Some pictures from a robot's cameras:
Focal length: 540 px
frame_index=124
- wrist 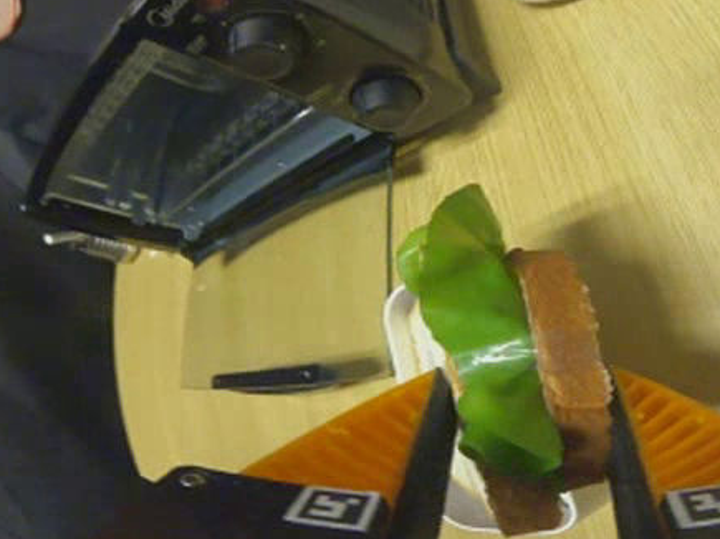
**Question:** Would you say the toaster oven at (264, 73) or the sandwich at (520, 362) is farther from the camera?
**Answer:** The toaster oven

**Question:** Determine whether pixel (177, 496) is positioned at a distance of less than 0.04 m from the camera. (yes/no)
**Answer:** No

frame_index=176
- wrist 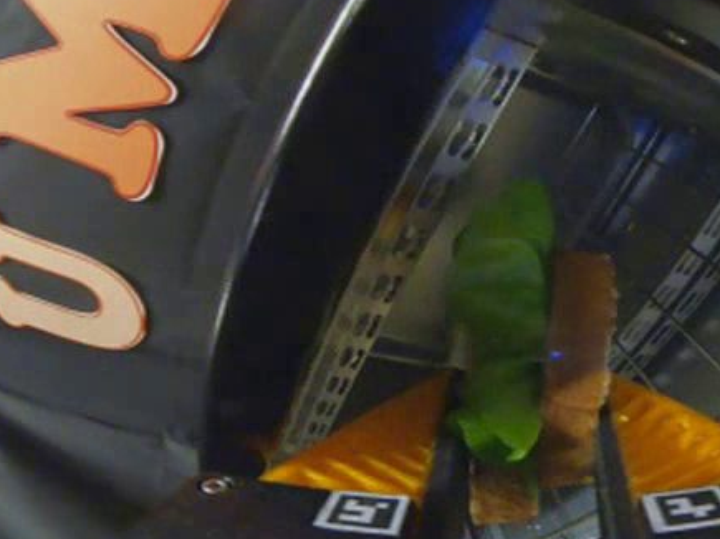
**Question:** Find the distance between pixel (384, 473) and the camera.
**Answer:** ~0.102 m

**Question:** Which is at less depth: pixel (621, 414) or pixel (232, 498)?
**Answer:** Pixel (232, 498)

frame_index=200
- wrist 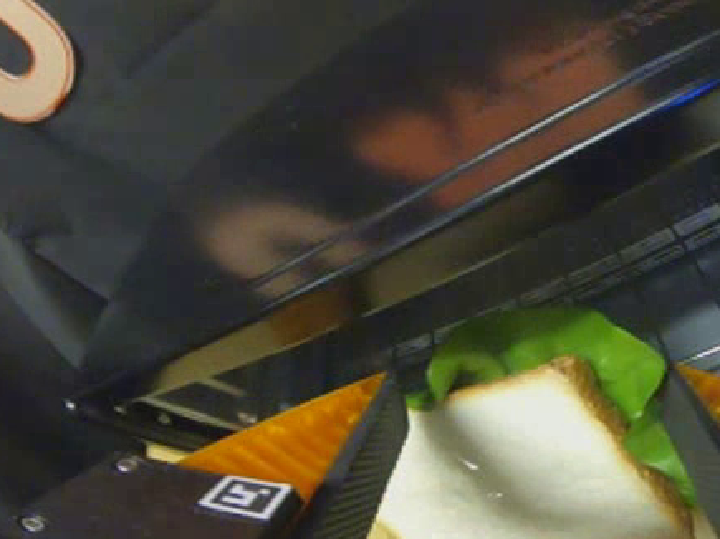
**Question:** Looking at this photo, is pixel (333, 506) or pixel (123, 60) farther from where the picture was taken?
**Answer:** Pixel (123, 60)

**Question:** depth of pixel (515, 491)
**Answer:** ~0.159 m

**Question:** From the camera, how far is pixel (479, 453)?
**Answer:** ~0.162 m

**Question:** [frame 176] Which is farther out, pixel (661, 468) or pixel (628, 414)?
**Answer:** Pixel (628, 414)

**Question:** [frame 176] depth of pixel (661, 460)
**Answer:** ~0.089 m

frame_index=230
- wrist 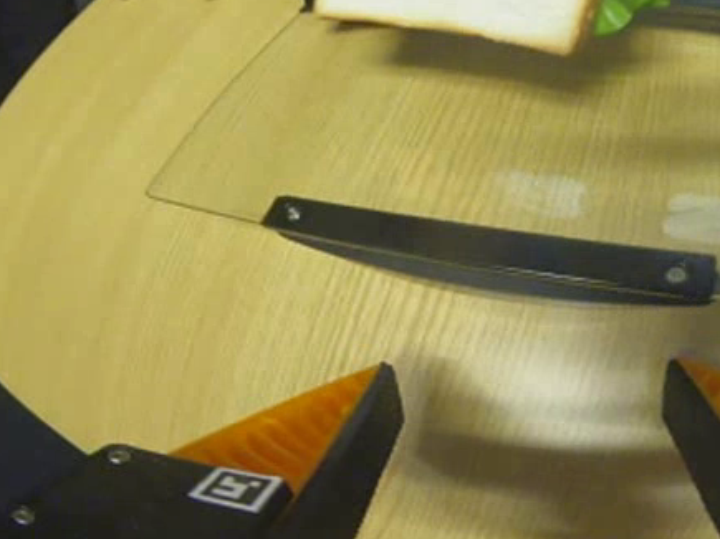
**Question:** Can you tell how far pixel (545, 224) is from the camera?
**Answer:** ~0.193 m

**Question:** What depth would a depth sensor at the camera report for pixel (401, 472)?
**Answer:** ~0.190 m

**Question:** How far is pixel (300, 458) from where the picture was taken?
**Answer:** ~0.111 m

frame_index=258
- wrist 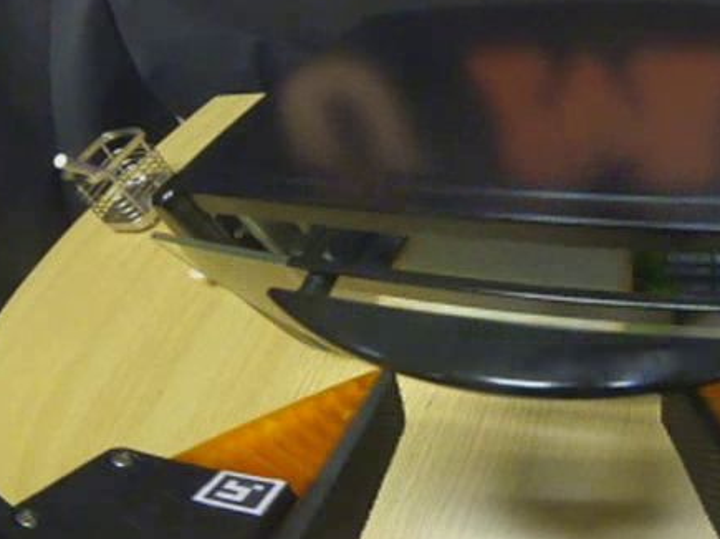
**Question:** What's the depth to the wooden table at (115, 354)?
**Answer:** ~0.492 m

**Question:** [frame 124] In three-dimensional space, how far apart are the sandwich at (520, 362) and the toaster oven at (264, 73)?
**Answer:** ~0.188 m

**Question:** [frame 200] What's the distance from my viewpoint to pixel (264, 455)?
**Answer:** ~0.113 m

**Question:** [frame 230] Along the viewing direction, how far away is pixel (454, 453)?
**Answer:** ~0.182 m

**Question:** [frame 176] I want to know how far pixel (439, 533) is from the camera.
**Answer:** ~0.084 m

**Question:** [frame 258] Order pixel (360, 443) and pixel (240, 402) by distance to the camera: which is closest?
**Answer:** Pixel (360, 443)

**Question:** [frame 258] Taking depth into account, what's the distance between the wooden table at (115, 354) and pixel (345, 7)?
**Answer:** ~0.585 m

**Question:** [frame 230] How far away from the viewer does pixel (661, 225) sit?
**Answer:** ~0.172 m

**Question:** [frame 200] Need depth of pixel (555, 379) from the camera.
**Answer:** ~0.142 m

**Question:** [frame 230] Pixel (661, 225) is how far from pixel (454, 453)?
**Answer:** ~0.121 m

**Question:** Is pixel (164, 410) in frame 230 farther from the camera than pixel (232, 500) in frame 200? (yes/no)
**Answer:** Yes

